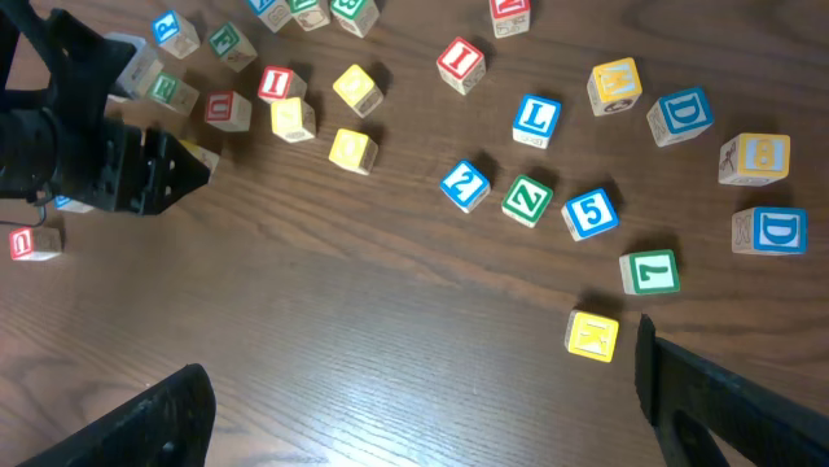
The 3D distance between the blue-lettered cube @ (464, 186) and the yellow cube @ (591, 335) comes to 14.6cm.
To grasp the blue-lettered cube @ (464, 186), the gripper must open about 3.3cm.
